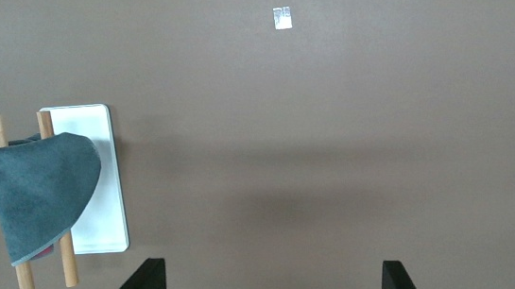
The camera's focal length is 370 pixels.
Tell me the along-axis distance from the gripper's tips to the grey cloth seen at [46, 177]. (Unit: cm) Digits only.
28.4
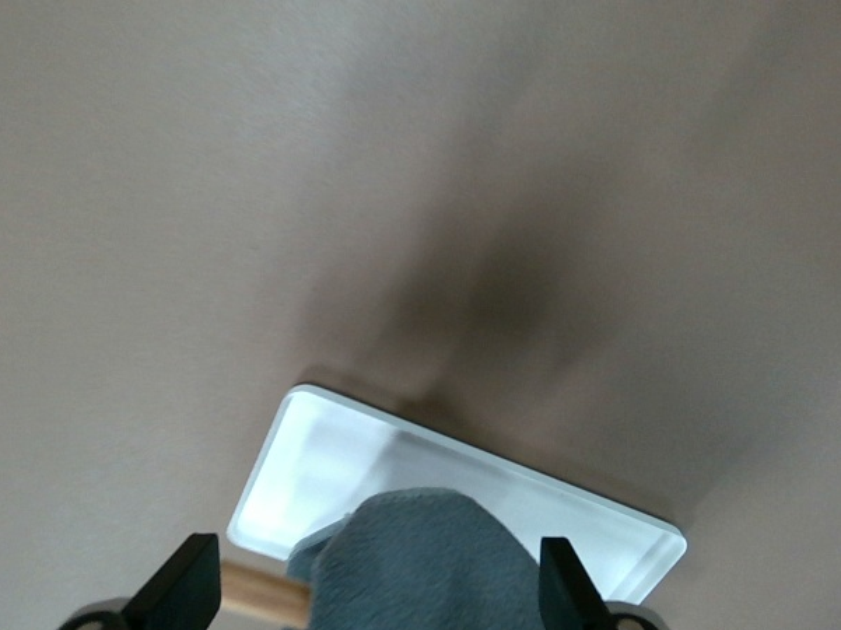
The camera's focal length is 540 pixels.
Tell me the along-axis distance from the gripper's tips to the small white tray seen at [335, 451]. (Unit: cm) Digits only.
11.9
